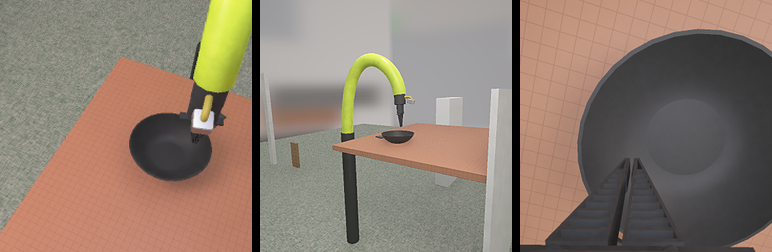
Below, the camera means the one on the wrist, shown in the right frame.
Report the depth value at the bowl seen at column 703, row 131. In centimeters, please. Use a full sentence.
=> The bowl seen at column 703, row 131 sits 21.4 centimeters from the camera.
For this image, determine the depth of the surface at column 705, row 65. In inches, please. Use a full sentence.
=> From the viewpoint of this photo, the surface at column 705, row 65 is 7.2 inches away.
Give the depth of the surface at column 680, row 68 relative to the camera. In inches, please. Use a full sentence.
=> In camera coordinates, the surface at column 680, row 68 has a depth of 7.3 inches.
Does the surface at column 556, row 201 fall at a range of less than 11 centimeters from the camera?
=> No
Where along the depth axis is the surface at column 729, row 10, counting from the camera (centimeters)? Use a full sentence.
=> The camera is separated from the surface at column 729, row 10 by 19.1 centimeters.
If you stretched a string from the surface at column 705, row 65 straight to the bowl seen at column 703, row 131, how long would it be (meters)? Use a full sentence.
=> The distance separating the surface at column 705, row 65 and the bowl seen at column 703, row 131 is roughly 0.065 meters.
